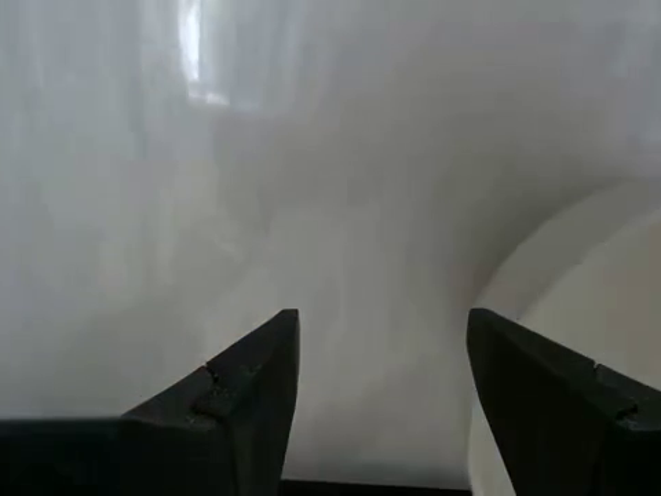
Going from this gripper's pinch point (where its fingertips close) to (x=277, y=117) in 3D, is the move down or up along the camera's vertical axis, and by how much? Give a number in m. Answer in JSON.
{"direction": "up", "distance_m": 0.072}

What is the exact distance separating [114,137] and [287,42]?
0.079m

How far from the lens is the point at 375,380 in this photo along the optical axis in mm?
225

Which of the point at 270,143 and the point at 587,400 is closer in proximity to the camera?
the point at 587,400

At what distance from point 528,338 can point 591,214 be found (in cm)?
13.9

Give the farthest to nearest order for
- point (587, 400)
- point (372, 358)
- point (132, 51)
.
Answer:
point (372, 358), point (132, 51), point (587, 400)

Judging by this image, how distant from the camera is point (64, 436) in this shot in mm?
36

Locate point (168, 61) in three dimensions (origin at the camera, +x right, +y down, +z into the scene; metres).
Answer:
(-0.062, -0.072, 0.174)

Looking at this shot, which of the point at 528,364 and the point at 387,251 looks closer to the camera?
the point at 528,364

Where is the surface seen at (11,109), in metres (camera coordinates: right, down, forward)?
(-0.123, -0.053, 0.174)

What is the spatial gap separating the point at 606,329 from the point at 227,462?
211mm

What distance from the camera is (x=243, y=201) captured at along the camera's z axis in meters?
0.193

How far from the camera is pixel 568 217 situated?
0.199 meters

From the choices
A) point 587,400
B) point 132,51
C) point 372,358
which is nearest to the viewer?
point 587,400

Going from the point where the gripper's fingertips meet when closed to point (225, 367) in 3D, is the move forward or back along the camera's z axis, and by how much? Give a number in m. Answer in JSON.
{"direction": "back", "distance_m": 0.035}

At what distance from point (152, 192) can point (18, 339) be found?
3.85 inches

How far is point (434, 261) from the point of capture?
204 mm

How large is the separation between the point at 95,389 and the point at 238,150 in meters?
0.139

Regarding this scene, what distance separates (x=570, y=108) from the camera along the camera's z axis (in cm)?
18.3

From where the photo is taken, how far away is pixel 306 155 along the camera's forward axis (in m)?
0.186

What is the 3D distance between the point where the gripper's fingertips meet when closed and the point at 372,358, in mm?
117

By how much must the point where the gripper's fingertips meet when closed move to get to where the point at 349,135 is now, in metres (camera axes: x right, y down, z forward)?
(-0.006, -0.066, 0.074)

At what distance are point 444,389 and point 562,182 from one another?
11.7cm

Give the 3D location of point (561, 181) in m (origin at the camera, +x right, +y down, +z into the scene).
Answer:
(0.102, -0.030, 0.194)

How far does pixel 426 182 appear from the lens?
191mm

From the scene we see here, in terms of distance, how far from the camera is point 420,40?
172 millimetres
